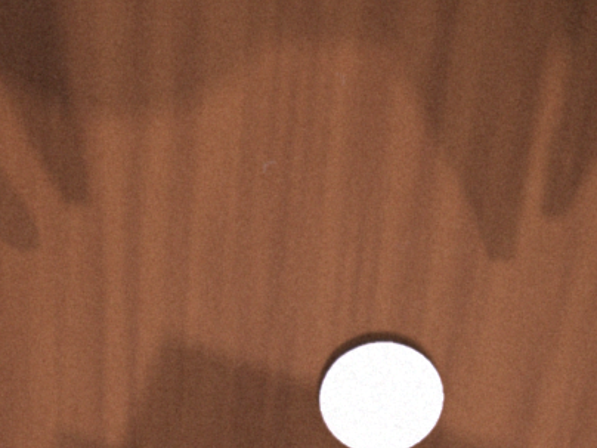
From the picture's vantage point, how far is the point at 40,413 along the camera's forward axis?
11.8 centimetres

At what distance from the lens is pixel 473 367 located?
119mm

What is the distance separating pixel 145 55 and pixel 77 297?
4.5cm

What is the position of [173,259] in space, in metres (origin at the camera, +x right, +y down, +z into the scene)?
(-0.022, 0.006, 0.112)

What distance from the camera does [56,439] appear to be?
12.0 cm

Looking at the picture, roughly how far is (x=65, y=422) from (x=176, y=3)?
80 millimetres

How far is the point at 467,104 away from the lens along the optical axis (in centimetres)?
10.8

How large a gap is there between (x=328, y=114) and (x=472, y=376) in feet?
0.182

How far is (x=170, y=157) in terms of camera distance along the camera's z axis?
4.24 inches

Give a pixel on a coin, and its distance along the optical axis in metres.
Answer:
(380, 396), 0.117 metres

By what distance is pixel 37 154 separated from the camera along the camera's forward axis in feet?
0.350

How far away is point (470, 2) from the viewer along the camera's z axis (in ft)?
0.340

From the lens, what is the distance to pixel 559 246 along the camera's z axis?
0.374 feet

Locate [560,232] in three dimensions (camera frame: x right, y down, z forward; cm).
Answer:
(4.6, 0.2, 11.3)
